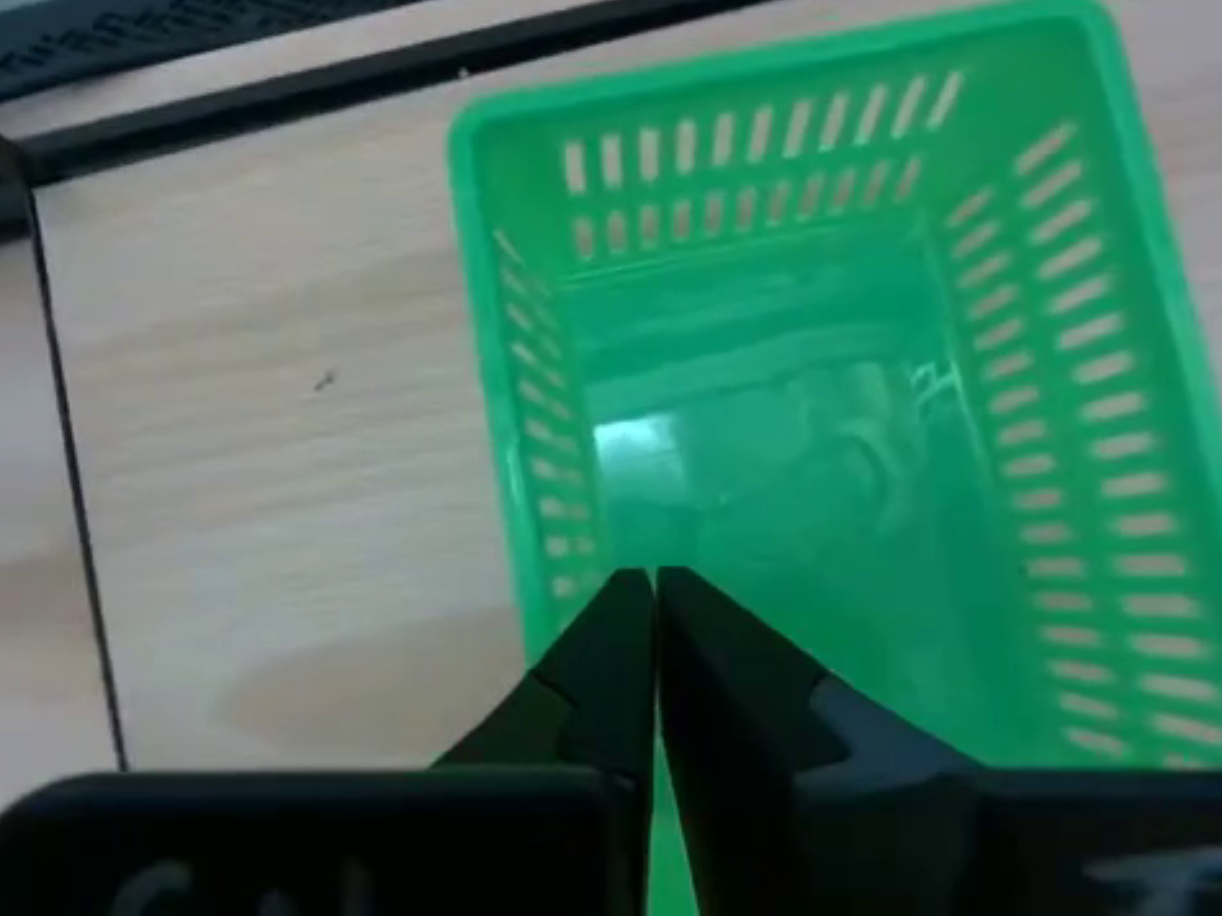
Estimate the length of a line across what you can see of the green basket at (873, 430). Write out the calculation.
Real span ≈ 11.5 cm
Opposite edges: (503, 501), (1207, 373)
Span in pixels = √((1207 - 503)² + (501 - 373)²) = 716 px
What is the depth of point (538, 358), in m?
0.17
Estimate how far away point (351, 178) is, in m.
0.20
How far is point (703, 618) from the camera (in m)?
0.09
